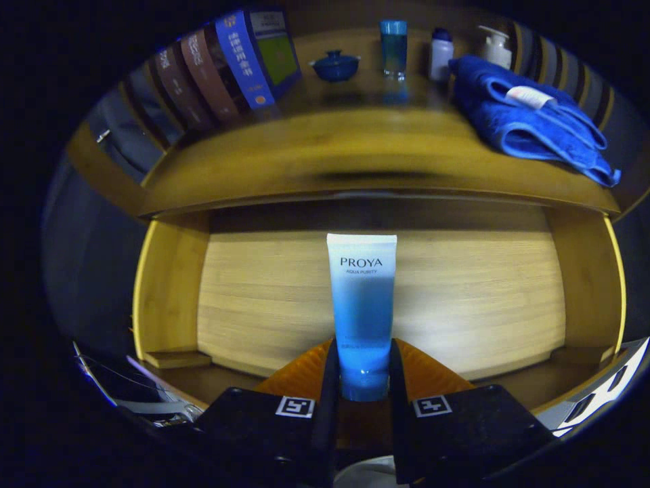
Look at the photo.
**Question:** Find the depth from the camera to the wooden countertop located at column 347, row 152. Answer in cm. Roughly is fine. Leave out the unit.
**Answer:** 16

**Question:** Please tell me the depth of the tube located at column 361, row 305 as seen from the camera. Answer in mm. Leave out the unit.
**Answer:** 111

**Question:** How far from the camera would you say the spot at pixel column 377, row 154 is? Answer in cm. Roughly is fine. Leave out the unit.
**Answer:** 16

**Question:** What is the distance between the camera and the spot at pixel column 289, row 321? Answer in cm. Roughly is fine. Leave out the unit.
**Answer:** 23

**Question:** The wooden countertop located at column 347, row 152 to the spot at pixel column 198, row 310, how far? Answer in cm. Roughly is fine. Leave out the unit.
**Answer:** 29

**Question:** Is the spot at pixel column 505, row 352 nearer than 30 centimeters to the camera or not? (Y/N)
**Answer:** Y.

